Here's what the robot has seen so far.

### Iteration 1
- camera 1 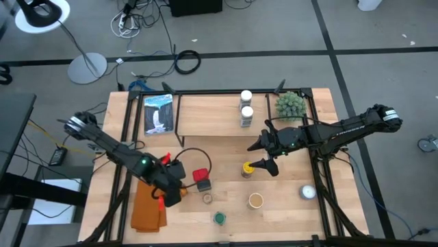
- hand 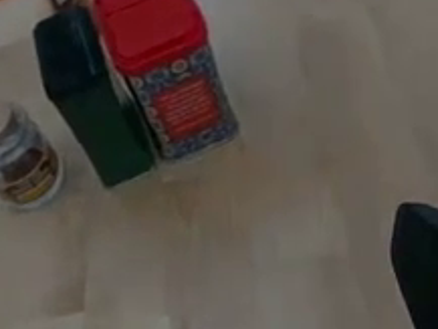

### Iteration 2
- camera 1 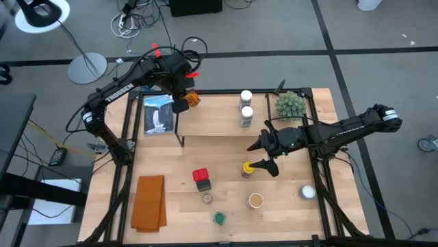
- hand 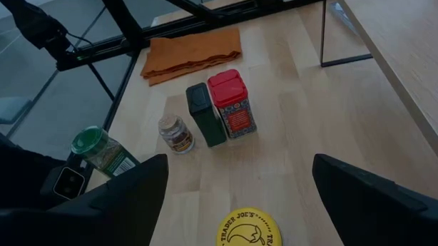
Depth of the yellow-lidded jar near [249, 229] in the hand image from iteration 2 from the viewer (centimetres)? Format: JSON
{"result_cm": 16.8}

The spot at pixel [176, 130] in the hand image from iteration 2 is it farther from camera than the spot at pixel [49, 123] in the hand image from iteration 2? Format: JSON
{"result": false}

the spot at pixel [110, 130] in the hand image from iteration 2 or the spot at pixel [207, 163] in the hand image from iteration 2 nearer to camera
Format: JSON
{"result": "spot at pixel [207, 163] in the hand image from iteration 2"}

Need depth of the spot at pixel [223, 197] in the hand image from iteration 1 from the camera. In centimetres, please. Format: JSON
{"result_cm": 34.5}

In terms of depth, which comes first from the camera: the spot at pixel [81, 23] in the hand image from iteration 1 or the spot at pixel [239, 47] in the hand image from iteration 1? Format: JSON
{"result": "spot at pixel [81, 23] in the hand image from iteration 1"}

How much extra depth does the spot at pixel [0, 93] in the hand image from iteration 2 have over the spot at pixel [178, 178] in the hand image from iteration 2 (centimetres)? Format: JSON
{"result_cm": 243.2}

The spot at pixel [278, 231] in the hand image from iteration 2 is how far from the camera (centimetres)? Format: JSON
{"result_cm": 16.5}

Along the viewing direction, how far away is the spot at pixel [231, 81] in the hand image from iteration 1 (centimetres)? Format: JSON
{"result_cm": 38.9}

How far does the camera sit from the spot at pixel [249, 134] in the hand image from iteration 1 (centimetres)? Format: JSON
{"result_cm": 36.4}

